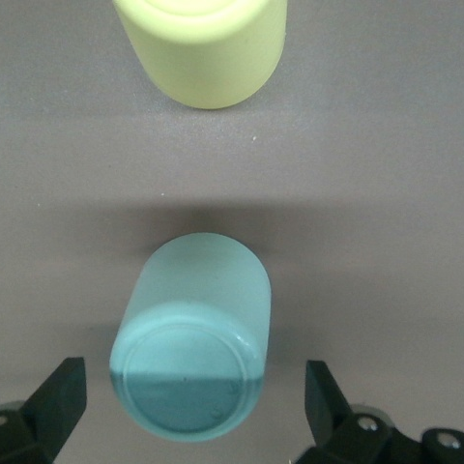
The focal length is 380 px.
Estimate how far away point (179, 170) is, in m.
0.201
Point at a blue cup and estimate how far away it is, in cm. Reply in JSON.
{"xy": [188, 358], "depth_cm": 13.0}
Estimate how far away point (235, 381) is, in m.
0.132
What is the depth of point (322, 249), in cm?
20.8
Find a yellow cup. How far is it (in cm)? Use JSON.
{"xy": [209, 52], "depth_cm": 12.6}
